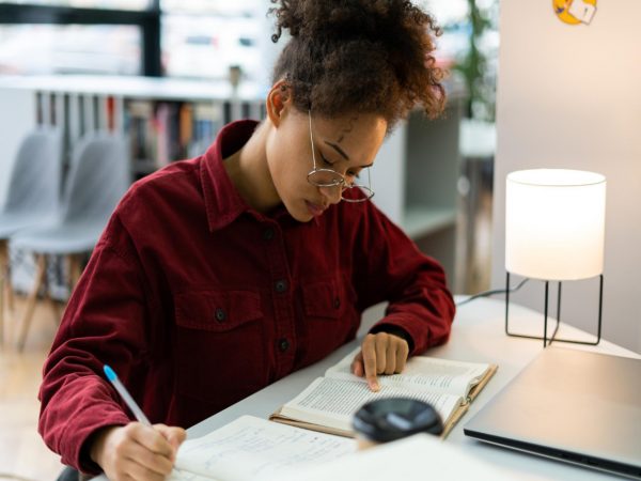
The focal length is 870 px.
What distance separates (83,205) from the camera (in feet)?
13.1

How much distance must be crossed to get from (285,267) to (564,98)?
79cm

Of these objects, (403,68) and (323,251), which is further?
(323,251)

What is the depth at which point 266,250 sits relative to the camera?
1497 mm

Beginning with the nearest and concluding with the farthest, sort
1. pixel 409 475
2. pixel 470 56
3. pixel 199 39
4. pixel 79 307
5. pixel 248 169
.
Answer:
pixel 409 475 → pixel 79 307 → pixel 248 169 → pixel 470 56 → pixel 199 39

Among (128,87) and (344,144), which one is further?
(128,87)

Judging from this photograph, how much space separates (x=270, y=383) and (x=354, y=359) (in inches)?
5.8

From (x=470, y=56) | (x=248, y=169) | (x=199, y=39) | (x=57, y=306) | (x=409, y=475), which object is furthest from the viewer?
(x=199, y=39)

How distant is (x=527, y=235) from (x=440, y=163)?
2078 mm

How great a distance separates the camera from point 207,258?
1448 mm

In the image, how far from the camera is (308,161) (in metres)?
1.35

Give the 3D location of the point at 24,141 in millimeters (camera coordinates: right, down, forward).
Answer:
(-1420, -473, 4164)

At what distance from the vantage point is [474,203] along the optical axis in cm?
409

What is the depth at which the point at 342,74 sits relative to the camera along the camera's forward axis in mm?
1278

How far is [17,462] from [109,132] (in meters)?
1.90

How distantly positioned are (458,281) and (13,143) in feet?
7.61

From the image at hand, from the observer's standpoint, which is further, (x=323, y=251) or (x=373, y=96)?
(x=323, y=251)

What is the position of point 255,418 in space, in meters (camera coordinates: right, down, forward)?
(-0.09, 0.26, 1.25)

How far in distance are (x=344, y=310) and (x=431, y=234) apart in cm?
211

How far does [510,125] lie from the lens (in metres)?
1.97

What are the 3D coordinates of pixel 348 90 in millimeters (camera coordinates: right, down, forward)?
(42, -221, 1278)

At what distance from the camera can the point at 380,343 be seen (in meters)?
1.47

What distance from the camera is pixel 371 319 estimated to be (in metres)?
2.24
